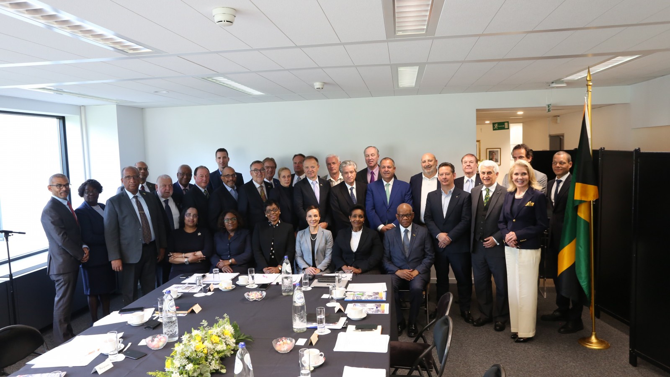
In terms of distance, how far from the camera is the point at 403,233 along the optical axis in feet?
15.5

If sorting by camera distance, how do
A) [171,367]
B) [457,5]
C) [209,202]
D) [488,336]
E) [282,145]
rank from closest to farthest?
[171,367]
[457,5]
[488,336]
[209,202]
[282,145]

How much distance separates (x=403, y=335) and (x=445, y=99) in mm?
4115

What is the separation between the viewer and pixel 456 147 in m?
6.82

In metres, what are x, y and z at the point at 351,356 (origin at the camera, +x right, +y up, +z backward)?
(0.10, -1.01, -2.35)

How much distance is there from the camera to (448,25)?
308 cm

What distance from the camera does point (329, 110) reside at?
7.19m

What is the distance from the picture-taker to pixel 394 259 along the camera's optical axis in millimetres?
4770

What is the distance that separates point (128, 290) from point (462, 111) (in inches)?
227

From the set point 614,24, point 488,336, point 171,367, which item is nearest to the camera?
point 171,367

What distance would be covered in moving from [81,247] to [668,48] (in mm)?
6804

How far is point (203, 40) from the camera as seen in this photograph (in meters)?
3.32

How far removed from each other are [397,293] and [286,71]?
2920 millimetres

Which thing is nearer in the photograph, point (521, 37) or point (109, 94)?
point (521, 37)

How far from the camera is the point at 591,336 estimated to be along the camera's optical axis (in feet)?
13.7

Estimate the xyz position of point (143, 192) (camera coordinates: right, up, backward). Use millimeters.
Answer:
(-2491, -52, -5086)

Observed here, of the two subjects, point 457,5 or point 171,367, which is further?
point 457,5

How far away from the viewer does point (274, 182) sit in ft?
21.3

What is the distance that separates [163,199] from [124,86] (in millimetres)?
1621

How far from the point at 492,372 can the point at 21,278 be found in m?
5.32

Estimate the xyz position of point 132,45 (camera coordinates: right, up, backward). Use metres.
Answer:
(-1.80, 1.27, -3.49)

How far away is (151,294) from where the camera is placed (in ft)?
12.0

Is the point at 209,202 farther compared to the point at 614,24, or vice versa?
the point at 209,202
